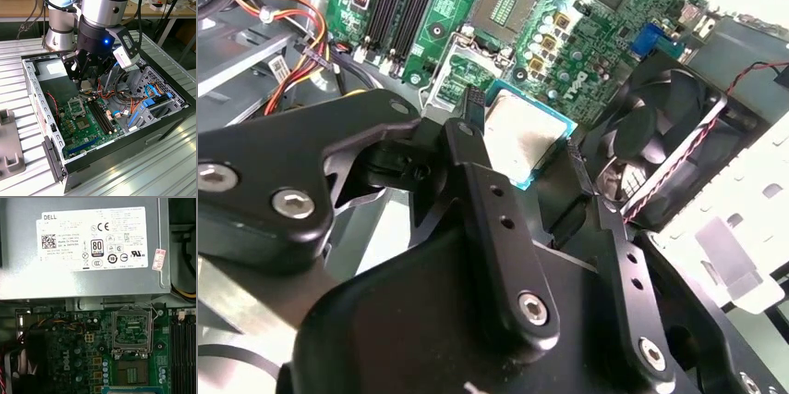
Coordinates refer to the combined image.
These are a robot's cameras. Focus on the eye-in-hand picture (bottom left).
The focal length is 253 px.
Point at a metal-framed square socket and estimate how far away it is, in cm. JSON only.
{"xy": [131, 325], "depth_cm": 32.5}
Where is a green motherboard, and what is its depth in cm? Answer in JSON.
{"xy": [72, 361], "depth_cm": 32.7}
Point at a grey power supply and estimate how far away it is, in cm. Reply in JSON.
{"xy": [79, 240], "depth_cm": 17.9}
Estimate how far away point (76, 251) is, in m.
0.179
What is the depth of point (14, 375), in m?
0.218
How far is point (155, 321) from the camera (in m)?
0.325
